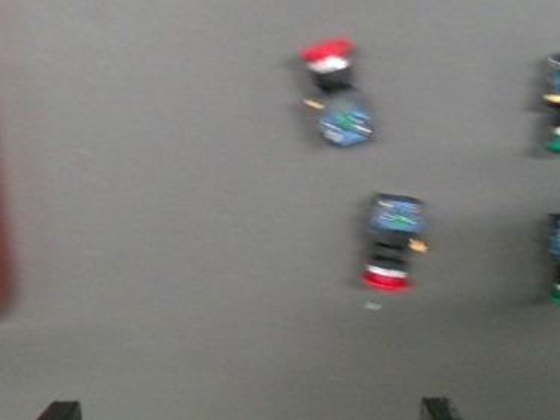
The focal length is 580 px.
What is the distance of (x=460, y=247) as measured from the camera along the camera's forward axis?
503mm

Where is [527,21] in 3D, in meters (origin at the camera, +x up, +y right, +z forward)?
(0.150, 0.198, 0.457)

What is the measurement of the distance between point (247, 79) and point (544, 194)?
0.270 metres

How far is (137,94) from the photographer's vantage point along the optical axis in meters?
0.467

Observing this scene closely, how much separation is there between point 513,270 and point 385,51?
224mm

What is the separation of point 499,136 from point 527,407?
26.3 centimetres

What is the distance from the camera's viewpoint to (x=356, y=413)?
540 millimetres

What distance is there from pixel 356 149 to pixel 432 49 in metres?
0.099

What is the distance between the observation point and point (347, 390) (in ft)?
1.754

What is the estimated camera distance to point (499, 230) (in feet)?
1.638

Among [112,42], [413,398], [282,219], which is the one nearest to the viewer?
[112,42]

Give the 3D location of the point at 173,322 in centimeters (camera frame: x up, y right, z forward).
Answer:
(-10.0, -9.5, 51.5)

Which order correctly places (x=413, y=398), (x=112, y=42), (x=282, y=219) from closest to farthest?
(x=112, y=42), (x=282, y=219), (x=413, y=398)

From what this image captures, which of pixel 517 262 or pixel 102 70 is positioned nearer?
pixel 102 70

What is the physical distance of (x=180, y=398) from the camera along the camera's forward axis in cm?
53.3

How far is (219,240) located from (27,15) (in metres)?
0.233

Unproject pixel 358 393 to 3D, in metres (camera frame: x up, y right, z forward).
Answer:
(-0.172, 0.073, 0.535)

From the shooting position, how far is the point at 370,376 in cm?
53.1

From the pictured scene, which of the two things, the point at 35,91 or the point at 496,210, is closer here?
the point at 35,91

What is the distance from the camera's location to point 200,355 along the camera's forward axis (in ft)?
1.717

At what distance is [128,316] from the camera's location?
1.683 ft

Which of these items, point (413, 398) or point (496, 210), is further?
point (413, 398)

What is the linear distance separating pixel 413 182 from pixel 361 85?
9.3 centimetres
